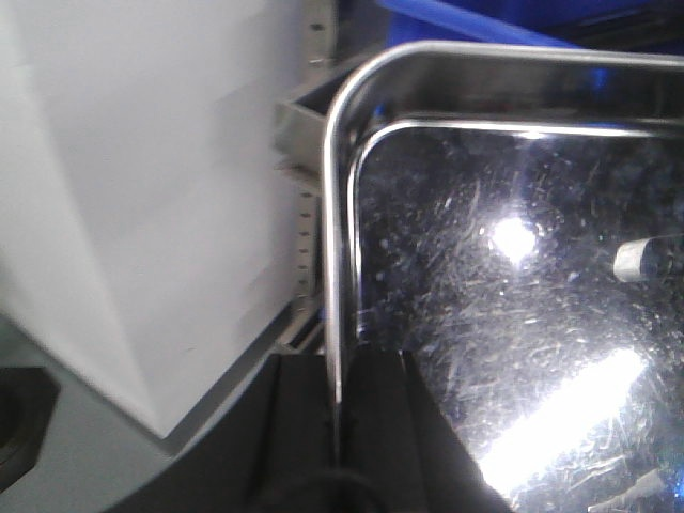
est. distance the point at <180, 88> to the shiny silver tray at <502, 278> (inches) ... 21.3
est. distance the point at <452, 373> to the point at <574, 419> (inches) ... 1.7
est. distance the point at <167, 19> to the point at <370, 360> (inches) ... 21.9
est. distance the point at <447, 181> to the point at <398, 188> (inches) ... 0.7
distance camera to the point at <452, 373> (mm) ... 171
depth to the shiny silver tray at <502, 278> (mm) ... 178
